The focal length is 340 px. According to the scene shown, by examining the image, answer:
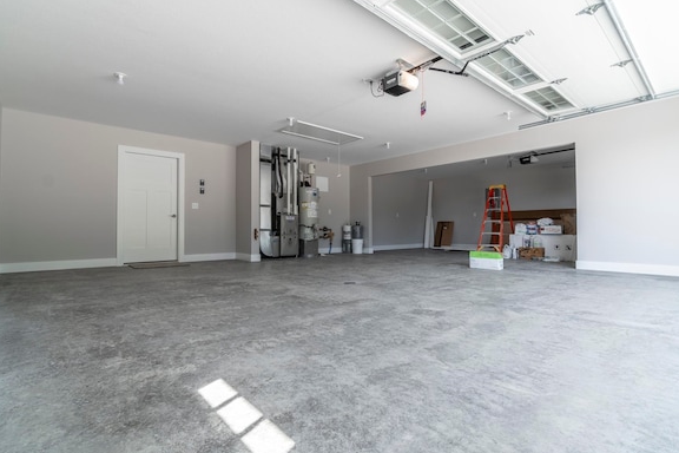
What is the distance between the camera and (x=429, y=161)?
8.13m

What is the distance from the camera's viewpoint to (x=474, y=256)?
20.2 feet

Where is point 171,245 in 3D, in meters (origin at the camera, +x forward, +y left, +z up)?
(7.33, 3.54, -0.41)

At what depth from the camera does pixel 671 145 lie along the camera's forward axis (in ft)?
15.7

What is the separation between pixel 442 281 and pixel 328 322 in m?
2.52

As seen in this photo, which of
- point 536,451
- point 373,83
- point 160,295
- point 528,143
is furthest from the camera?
point 528,143

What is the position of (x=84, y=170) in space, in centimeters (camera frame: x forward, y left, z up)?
(634, 462, 102)

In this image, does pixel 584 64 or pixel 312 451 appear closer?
pixel 312 451

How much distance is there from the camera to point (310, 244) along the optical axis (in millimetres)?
8667

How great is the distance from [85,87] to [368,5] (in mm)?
4236

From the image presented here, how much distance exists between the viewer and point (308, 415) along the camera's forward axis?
1369 millimetres

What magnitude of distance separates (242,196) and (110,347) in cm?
589

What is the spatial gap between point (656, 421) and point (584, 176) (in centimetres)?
550

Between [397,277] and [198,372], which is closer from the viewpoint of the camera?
[198,372]

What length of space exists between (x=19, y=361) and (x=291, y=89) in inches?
158

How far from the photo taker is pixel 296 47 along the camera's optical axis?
366cm

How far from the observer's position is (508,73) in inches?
161

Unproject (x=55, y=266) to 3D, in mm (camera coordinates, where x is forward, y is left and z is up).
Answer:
(6102, 4907, -682)

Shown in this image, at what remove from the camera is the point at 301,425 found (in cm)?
130

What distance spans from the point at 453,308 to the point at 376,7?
269 centimetres

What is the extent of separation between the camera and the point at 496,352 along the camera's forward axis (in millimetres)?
2024

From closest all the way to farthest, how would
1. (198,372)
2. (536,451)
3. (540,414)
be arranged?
(536,451)
(540,414)
(198,372)
